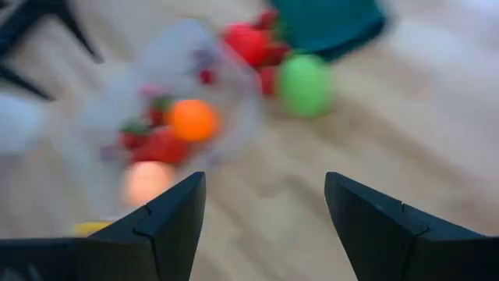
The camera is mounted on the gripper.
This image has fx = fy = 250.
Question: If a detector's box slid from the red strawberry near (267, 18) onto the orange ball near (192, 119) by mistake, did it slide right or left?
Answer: left

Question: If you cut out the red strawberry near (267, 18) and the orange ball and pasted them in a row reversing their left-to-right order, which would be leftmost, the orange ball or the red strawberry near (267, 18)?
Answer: the red strawberry

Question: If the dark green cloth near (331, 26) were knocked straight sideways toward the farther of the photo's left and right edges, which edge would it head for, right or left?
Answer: left

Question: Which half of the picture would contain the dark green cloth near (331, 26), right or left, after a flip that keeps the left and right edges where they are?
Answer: right

